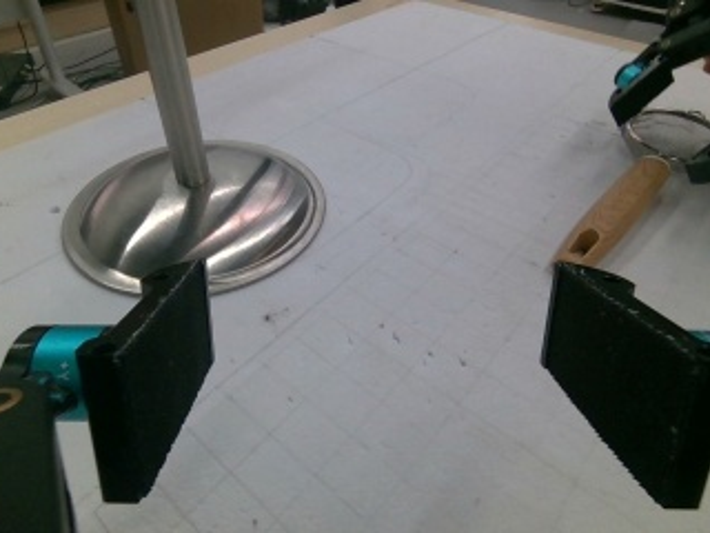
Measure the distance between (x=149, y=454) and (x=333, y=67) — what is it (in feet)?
1.414

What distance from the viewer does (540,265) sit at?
260 millimetres

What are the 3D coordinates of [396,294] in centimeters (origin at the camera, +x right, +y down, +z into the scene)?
(2.0, 1.4, 23.9)

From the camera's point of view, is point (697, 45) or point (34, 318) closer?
point (34, 318)

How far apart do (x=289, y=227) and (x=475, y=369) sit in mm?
125

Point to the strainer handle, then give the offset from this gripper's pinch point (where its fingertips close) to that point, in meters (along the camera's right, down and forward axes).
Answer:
(613, 205), offset (0.139, -0.041, 0.159)

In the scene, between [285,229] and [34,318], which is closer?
[34,318]

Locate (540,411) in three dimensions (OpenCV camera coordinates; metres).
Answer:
(0.074, 0.058, 0.196)

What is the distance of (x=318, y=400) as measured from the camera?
194 millimetres

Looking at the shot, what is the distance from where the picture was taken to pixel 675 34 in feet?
0.988

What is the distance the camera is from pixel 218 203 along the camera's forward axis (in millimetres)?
271

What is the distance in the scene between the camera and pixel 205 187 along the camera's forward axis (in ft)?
0.906

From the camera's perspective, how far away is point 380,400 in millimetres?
195

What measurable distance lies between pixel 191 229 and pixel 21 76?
2.081 meters

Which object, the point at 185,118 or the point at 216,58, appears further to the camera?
the point at 216,58

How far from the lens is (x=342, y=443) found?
0.181m

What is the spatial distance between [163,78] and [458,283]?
0.175 m

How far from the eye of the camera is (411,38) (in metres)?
0.512
